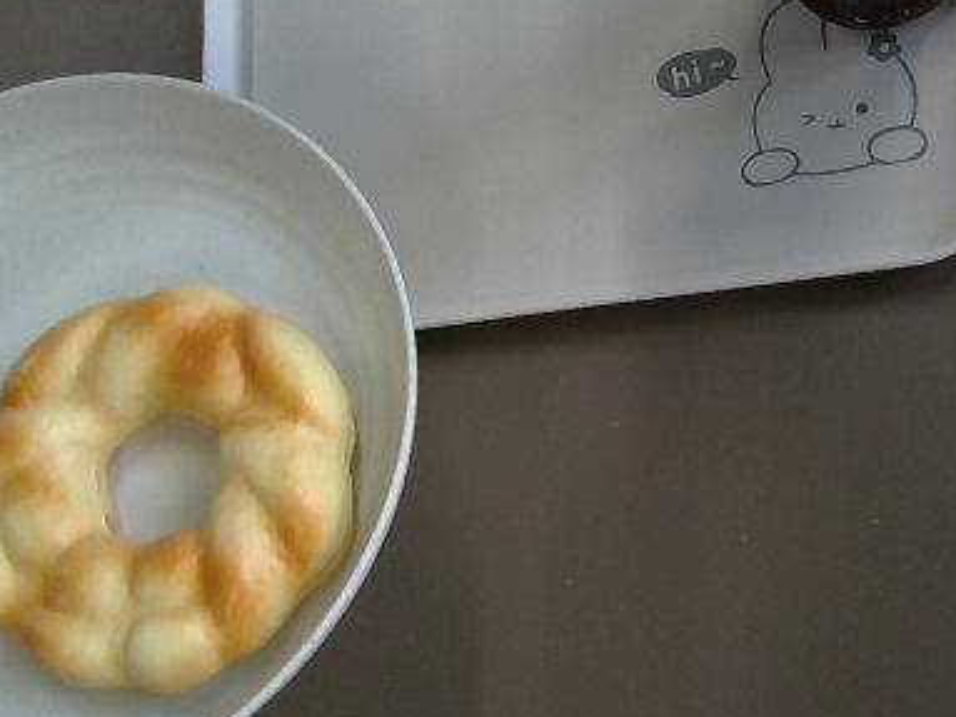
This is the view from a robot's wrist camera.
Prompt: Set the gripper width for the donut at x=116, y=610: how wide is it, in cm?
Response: 9.9 centimetres

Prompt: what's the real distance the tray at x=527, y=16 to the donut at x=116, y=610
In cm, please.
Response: 25.4 centimetres

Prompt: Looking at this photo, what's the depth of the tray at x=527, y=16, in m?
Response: 0.418 metres

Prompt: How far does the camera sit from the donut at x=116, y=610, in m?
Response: 0.271 metres

